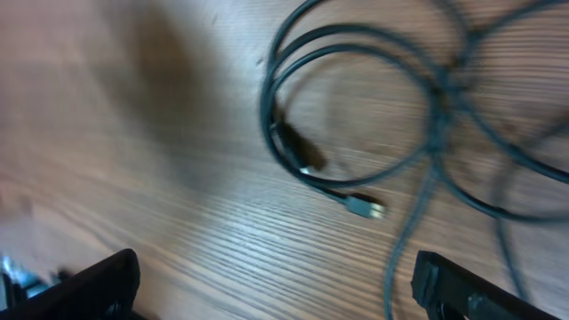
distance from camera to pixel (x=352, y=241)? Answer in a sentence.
The photo places pixel (x=352, y=241) at a depth of 235mm.
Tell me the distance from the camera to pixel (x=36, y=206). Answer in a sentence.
From where the picture was taken, pixel (x=36, y=206) is about 500mm away.
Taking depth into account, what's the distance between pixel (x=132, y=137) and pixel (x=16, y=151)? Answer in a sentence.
The vector from pixel (x=132, y=137) to pixel (x=16, y=151) has a length of 318mm.
